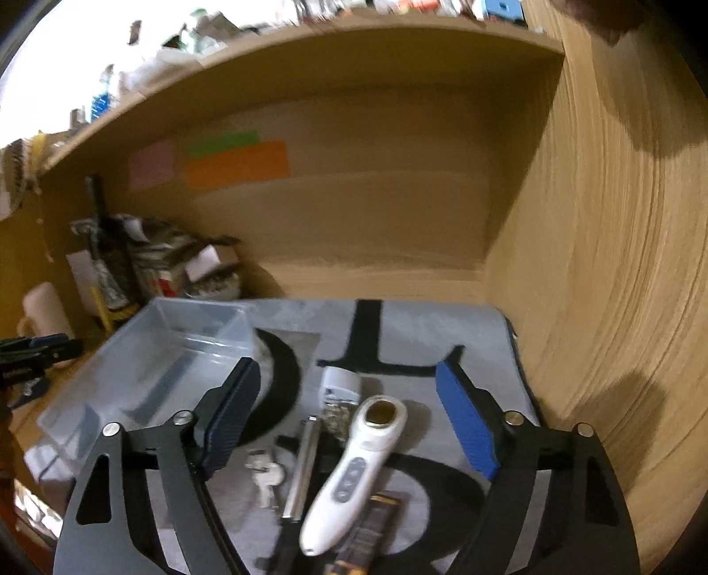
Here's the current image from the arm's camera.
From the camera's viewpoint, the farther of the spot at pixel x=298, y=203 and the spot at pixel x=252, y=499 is the spot at pixel x=298, y=203.
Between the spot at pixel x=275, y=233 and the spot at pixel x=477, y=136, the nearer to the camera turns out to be the spot at pixel x=477, y=136.
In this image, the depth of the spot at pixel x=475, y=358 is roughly 29.6 cm.
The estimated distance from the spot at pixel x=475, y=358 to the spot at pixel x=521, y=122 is 29.1 cm.
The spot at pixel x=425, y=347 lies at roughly 32.8 cm from the camera.
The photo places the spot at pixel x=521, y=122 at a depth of 22.4 cm.
